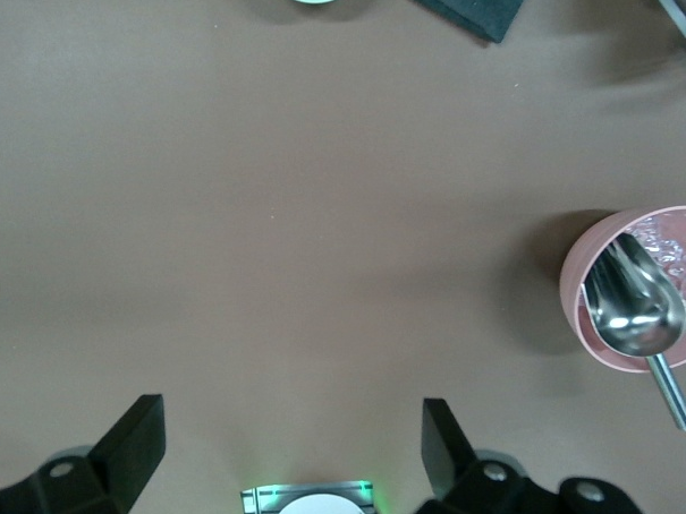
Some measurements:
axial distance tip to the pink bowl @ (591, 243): 32 cm.
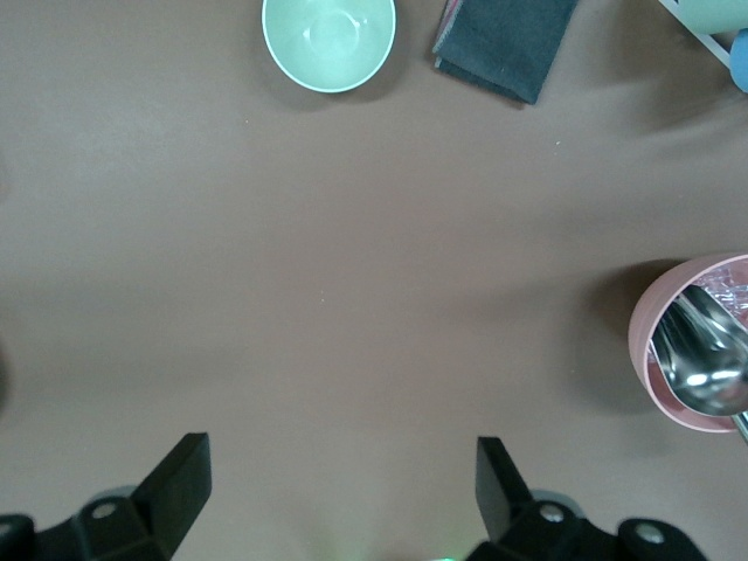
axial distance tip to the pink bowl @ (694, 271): 29 cm.
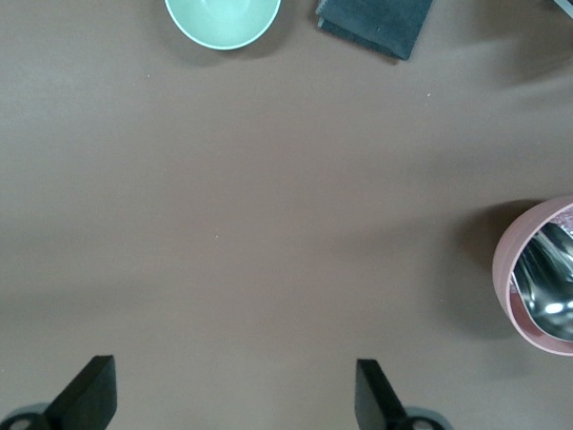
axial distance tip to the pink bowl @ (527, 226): 30 cm.
